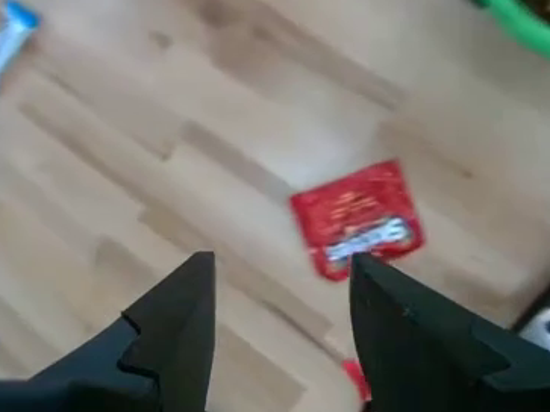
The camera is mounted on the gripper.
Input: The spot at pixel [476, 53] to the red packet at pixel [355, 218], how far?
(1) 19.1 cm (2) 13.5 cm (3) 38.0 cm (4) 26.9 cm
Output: 2
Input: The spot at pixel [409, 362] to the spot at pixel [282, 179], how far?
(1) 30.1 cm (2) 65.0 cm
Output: 1
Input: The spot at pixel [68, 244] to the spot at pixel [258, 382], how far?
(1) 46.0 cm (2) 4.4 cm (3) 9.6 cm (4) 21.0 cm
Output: 4
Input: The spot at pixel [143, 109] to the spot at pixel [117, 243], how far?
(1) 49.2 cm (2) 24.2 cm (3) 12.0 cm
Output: 3
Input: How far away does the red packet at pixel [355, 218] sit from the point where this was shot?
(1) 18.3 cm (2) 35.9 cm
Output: 2
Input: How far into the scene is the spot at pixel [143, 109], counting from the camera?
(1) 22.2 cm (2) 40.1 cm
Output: 2
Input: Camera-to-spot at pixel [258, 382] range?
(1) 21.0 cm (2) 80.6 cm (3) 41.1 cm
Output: 3
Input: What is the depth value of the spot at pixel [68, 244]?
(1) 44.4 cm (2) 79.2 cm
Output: 1
